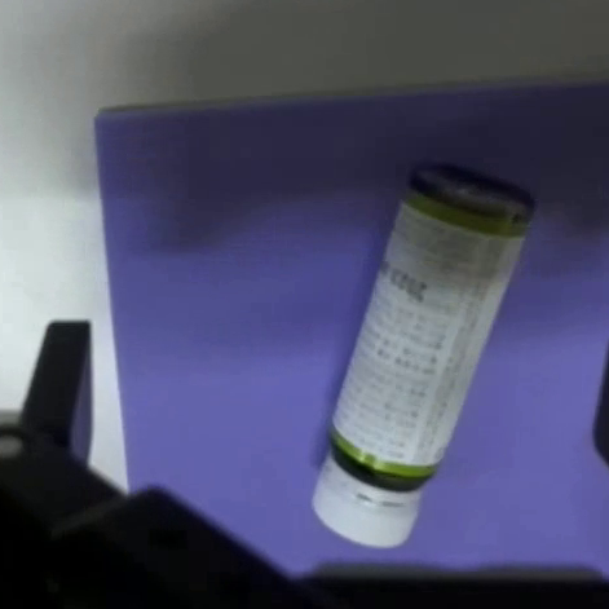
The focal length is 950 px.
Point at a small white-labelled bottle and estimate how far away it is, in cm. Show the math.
Pixel: (426, 343)
Opposite edges: (355, 542), (477, 176)
Span in pixels = √((477 - 355)² + (542 - 176)²) = 386 px
Real span ≈ 8.4 cm
Distance from the camera = focal length × real span / span in pixels = 950 × 8.4 / 386 = 20.7 cm
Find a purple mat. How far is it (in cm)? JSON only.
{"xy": [219, 303], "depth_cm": 20.6}
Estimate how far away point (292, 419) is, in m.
0.21
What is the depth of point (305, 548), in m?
0.23
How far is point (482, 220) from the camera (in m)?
0.18
